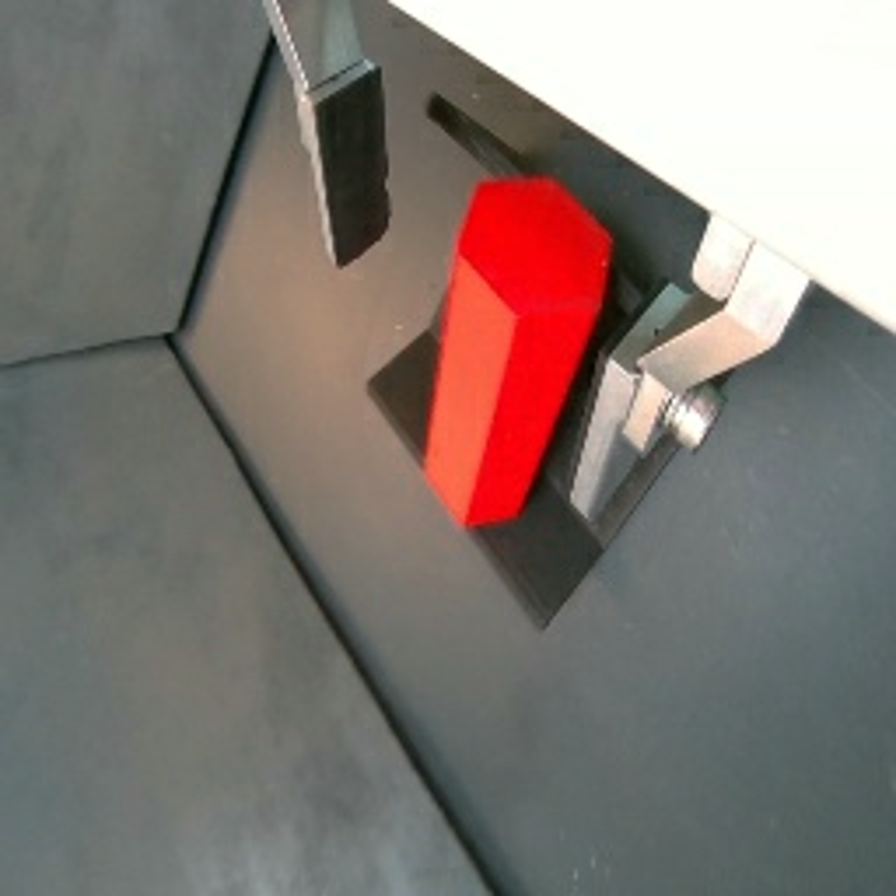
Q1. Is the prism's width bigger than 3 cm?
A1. yes

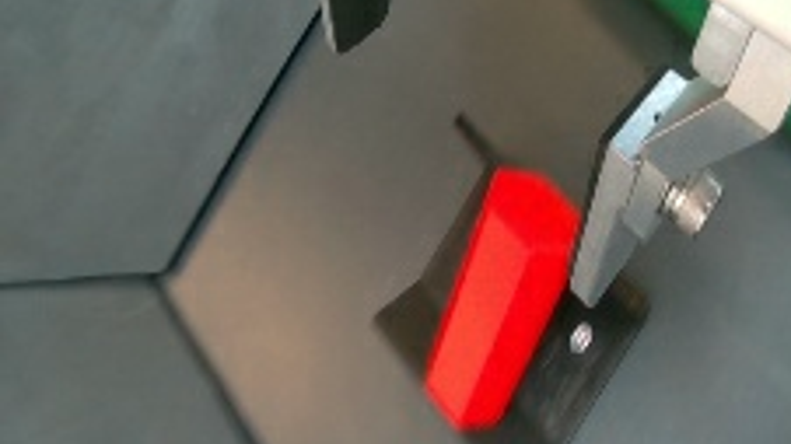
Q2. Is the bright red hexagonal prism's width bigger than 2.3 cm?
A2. yes

